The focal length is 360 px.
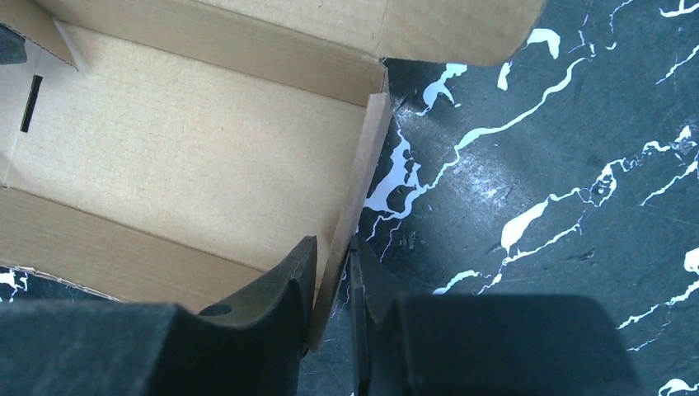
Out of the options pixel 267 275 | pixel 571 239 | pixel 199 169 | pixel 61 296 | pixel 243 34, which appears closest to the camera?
pixel 267 275

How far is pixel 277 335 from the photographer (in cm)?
7.4

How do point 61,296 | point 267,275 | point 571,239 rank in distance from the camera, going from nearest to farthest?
point 267,275 < point 571,239 < point 61,296

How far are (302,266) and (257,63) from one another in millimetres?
90

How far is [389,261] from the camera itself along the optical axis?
0.554 ft

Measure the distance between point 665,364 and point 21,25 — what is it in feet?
1.03

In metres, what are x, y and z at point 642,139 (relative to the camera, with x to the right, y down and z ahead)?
(0.119, -0.025, 0.144)

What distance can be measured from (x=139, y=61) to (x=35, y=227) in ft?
0.32

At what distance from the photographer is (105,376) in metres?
0.03

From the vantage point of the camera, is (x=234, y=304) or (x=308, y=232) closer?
(x=234, y=304)

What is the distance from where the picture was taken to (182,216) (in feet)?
0.59

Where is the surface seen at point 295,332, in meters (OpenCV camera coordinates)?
(-0.015, 0.036, 0.098)

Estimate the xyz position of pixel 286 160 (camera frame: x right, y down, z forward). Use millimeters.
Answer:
(-30, -19, 169)

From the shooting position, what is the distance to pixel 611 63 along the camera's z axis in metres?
0.14

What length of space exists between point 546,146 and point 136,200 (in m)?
0.20

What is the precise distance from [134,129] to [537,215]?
7.70 inches

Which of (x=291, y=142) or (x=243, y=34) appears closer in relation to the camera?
(x=243, y=34)

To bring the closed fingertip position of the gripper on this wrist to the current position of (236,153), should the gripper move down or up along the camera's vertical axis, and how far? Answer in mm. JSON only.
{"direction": "up", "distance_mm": 41}

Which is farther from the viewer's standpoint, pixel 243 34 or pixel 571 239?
pixel 571 239

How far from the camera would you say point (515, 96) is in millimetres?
149

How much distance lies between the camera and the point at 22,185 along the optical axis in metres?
0.20

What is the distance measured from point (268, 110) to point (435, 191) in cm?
8.6

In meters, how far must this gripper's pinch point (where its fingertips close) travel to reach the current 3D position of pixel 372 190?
0.03

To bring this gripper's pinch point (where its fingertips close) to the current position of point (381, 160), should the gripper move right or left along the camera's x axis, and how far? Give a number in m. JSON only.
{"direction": "right", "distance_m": 0.022}

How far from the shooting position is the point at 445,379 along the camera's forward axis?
0.03 metres

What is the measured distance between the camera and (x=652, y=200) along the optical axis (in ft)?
0.48

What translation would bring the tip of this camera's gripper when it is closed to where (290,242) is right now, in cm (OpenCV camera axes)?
(-2.1, 0.2, 2.5)
